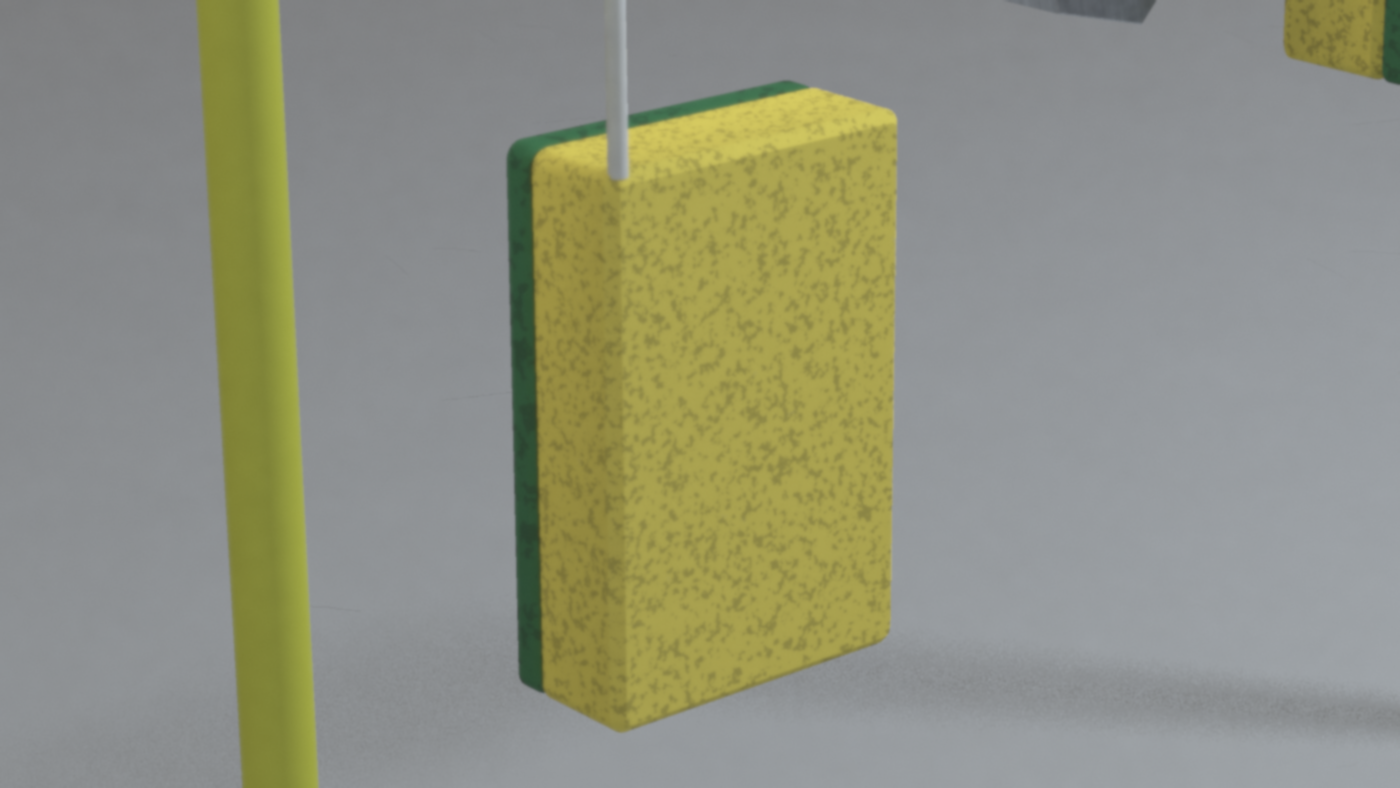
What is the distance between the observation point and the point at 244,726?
0.56 metres

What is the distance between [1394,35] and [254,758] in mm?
251

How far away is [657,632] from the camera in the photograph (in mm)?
610

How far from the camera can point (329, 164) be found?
58.66 inches

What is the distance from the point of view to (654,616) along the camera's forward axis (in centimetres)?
60.9

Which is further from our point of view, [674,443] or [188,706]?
[188,706]

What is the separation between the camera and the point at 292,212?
142.8 centimetres

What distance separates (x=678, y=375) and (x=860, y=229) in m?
0.04

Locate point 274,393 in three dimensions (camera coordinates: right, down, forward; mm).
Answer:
(-63, 0, 540)

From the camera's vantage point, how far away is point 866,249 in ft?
2.03

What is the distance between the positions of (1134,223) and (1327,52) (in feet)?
2.38

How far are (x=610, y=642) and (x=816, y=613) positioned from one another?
0.04 metres

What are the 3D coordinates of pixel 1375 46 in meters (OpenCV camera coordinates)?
(0.123, -0.063, 0.669)

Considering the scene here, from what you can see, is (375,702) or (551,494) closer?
(551,494)

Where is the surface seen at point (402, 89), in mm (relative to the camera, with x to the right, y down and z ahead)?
(-130, -133, 1599)

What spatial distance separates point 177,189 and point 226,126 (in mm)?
945

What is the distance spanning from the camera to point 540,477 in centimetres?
61.1

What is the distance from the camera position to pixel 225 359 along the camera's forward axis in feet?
1.77

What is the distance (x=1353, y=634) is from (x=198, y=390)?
412mm

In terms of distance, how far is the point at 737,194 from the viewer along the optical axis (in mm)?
597

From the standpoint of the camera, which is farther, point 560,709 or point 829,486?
point 560,709
